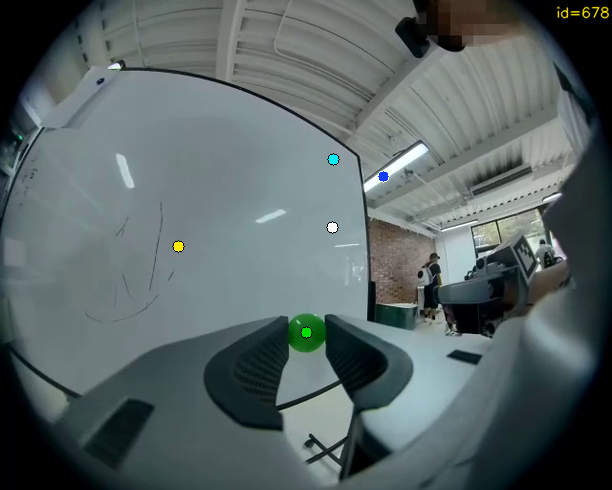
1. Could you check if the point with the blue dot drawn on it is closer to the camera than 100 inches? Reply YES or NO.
YES
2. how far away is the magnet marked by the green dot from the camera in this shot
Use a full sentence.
The magnet marked by the green dot has a depth from the camera of 4 inches.
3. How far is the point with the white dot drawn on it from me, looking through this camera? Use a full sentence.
The depth of the point with the white dot drawn on it is 16 inches.
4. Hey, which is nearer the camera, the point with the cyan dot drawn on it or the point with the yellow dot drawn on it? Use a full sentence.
For the point with the cyan dot drawn on it versus the point with the yellow dot drawn on it, closer to the camera is the point with the yellow dot drawn on it.
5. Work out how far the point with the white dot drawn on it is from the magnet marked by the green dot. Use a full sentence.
The distance of the point with the white dot drawn on it from the magnet marked by the green dot is about 14 inches.
